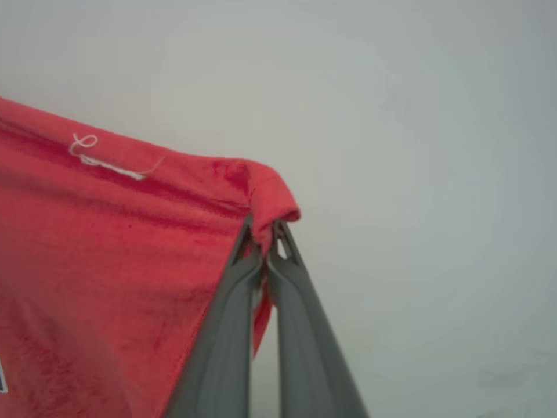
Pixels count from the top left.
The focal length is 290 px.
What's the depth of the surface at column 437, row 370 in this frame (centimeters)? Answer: 41.6 cm.
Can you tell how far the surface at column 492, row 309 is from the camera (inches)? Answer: 14.7 in.
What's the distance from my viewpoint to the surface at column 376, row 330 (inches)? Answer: 15.3 in.
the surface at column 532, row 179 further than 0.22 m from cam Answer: Yep.
